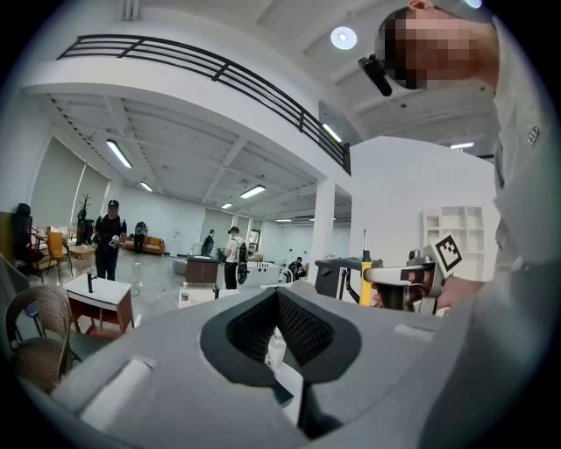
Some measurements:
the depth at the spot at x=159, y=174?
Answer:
3.0 meters
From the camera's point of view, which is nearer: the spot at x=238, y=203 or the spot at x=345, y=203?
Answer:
the spot at x=345, y=203
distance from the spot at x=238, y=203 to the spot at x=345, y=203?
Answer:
3.9 meters
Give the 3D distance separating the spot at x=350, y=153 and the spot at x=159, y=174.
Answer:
5.4 meters
